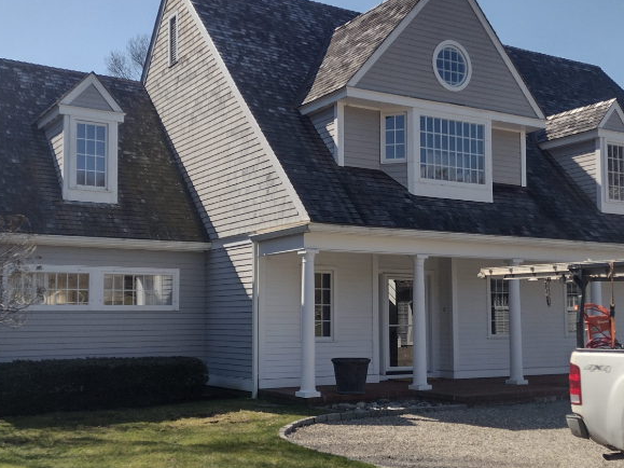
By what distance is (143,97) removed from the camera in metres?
20.5

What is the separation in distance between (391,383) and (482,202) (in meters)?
4.23

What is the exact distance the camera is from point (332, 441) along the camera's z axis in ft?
34.2

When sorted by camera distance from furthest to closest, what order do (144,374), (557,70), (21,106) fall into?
(557,70)
(21,106)
(144,374)

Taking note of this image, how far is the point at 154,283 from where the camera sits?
16.7 meters

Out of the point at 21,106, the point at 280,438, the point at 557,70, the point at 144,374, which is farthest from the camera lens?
the point at 557,70

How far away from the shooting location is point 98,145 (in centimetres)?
1680

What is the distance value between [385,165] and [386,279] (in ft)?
8.40

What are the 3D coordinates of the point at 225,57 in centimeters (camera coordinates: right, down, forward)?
(-182, -372, 1689)

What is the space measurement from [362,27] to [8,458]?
1205 cm

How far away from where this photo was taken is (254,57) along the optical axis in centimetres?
1742

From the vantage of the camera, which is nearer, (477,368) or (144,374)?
(144,374)

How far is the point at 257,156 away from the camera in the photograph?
51.0 ft

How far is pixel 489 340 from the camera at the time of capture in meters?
18.3

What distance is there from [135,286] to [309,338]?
439 cm

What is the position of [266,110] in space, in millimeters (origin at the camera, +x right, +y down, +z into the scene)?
(-909, -2470, 16016)

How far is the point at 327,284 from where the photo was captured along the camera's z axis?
16435mm

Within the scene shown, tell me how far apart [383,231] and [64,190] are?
663 cm

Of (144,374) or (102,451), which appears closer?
(102,451)

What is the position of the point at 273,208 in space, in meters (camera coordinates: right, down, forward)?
(-0.73, -0.47, 14.92)

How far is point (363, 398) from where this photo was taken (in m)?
14.3

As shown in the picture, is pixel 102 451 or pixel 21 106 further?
pixel 21 106

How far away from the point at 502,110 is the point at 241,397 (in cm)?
827
